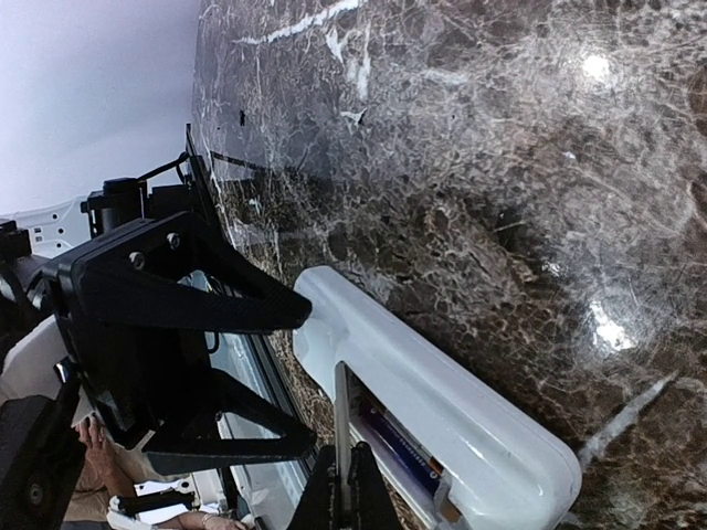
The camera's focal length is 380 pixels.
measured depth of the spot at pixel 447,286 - 102 mm
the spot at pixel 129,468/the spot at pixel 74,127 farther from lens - the spot at pixel 129,468
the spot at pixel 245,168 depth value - 268 mm
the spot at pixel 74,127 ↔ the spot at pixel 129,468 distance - 887 mm
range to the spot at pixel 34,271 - 161 mm
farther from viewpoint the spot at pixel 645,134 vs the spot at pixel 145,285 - the spot at pixel 145,285
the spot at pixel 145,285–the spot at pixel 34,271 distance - 118 mm
